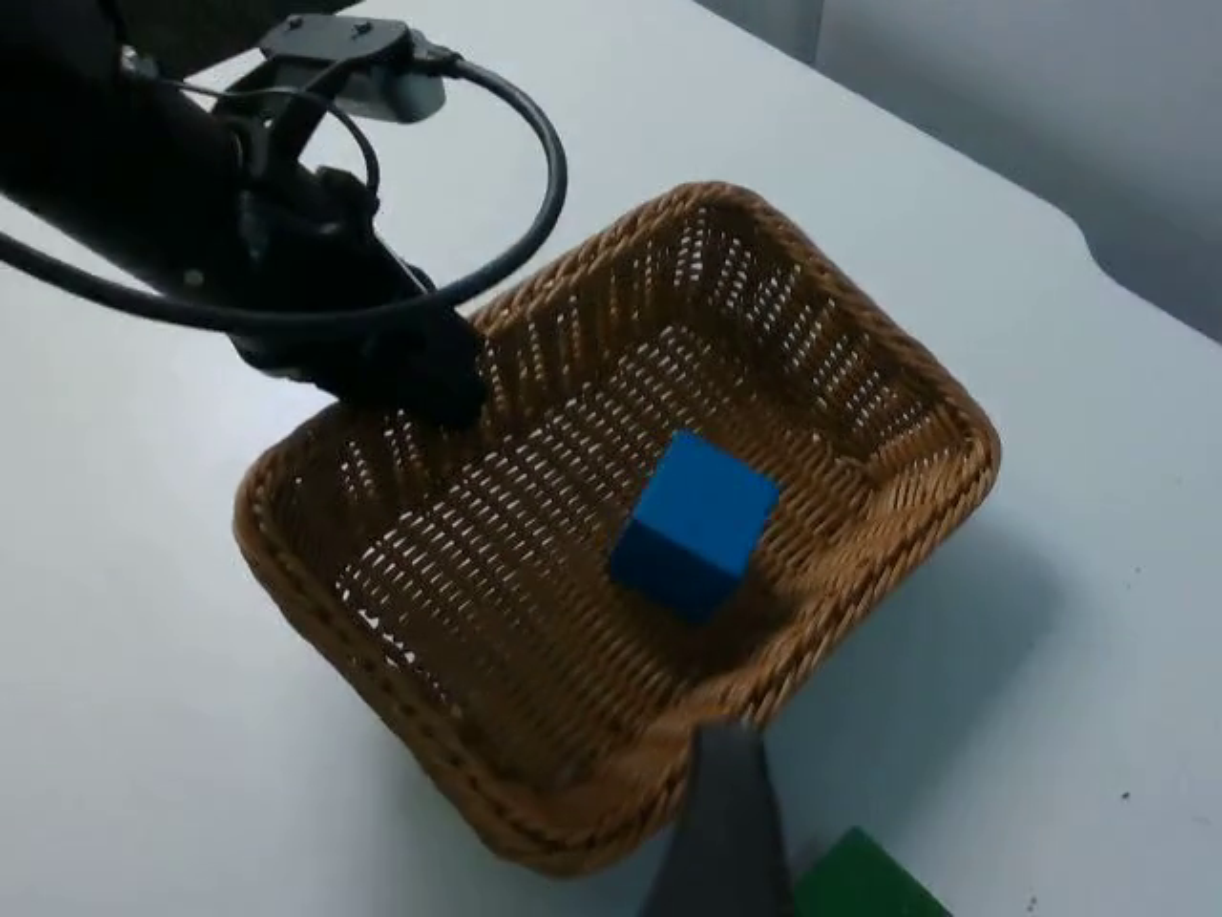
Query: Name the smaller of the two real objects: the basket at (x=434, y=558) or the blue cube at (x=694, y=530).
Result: the blue cube
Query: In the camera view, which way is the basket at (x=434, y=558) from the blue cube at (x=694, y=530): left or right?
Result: left
